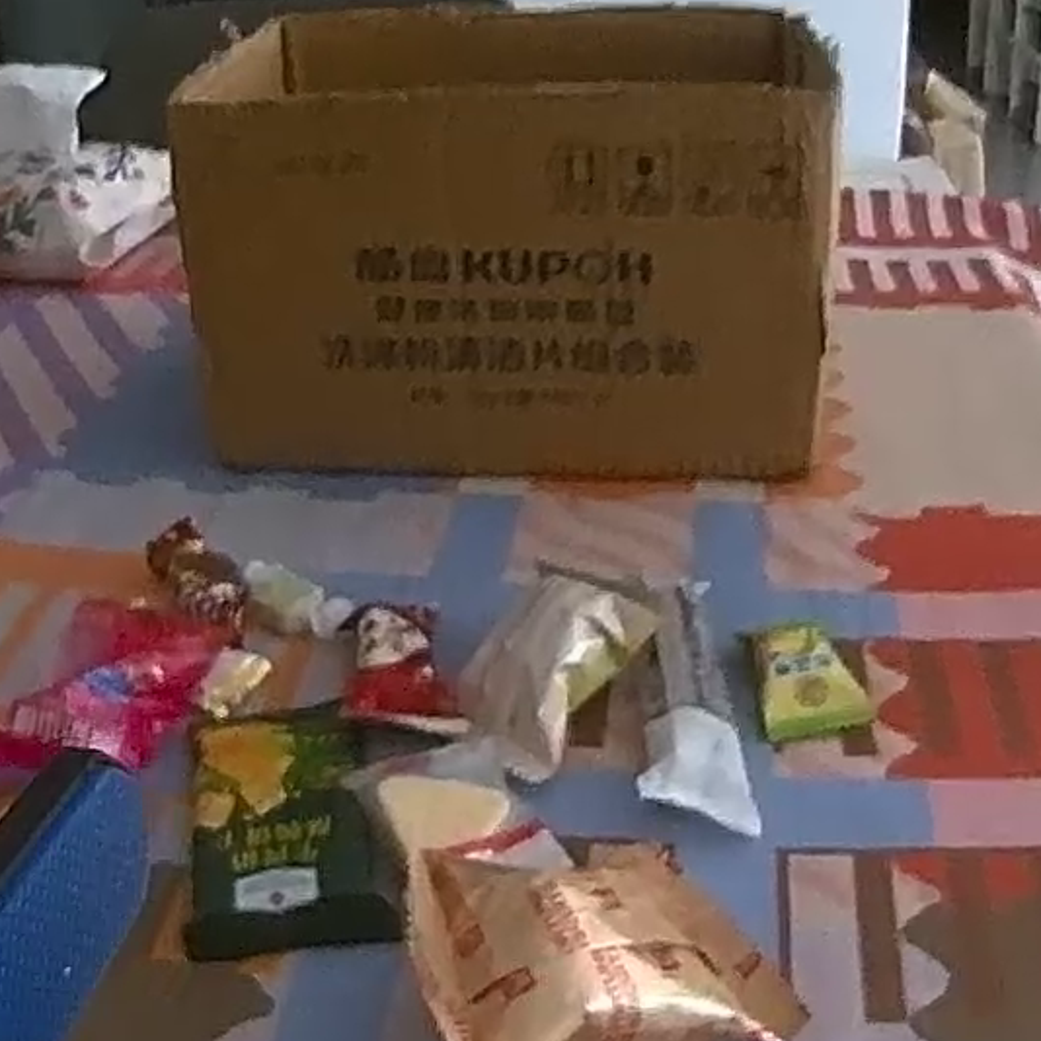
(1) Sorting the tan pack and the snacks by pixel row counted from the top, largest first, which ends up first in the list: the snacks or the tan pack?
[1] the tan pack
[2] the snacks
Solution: [1] the tan pack
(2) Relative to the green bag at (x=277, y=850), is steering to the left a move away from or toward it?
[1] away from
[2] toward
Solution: [2] toward
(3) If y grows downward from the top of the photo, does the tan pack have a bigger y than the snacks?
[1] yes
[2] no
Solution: [1] yes
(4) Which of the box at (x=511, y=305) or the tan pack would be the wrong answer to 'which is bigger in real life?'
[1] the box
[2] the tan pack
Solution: [2] the tan pack
